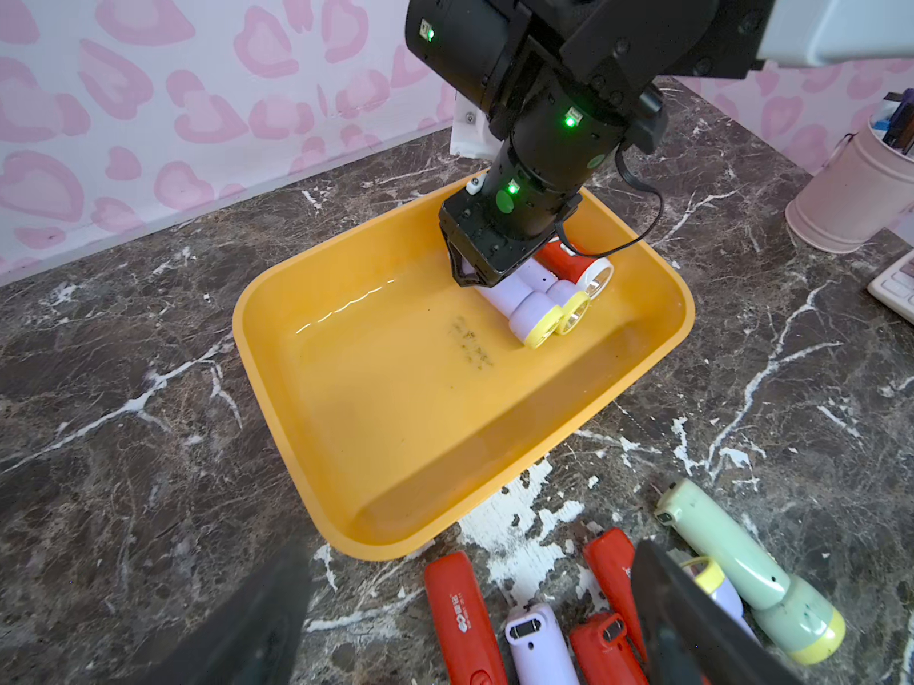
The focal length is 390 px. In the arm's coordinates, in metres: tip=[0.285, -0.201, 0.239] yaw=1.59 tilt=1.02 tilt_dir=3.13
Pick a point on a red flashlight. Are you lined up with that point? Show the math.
Red flashlight: at (460, 615)
Where the gripper would land, going straight down: (454, 579)
Error right in the picture ~ 0.004 m
Error up in the picture ~ -0.018 m
Picture right, in the arm's axes = (cos(yaw), sin(yaw)) = (cos(1.59), sin(1.59)) = (-0.019, 1.000)
Picture up, in the arm's axes = (-sin(yaw), cos(yaw)) = (-1.000, -0.019)
Move = error right * picture right + error up * picture up = 0.004 * (-0.019, 1.000) + (-0.018) * (-1.000, -0.019) = (0.018, 0.004) m
New position = tip + move = (0.285, -0.201) + (0.018, 0.004) = (0.303, -0.197) m
Length of the move = sqrt(0.018**2 + 0.004**2) = 0.018 m
Lined up (within 0.02 m)? 0.018 < 0.02, so yes
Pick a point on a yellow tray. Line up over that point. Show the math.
Yellow tray: at (410, 405)
Where the gripper would land, going straight down: (454, 579)
Error right in the picture ~ -0.043 m
Error up in the picture ~ 0.130 m
Picture right, in the arm's axes = (cos(yaw), sin(yaw)) = (cos(1.59), sin(1.59)) = (-0.019, 1.000)
Picture up, in the arm's axes = (-sin(yaw), cos(yaw)) = (-1.000, -0.019)
Move = error right * picture right + error up * picture up = -0.043 * (-0.019, 1.000) + 0.130 * (-1.000, -0.019) = (-0.129, -0.045) m
New position = tip + move = (0.285, -0.201) + (-0.129, -0.045) = (0.156, -0.246) m
Length of the move = sqrt((-0.129)**2 + (-0.045)**2) = 0.137 m
Lined up already (within 0.02 m)? 0.137 >= 0.02, so no
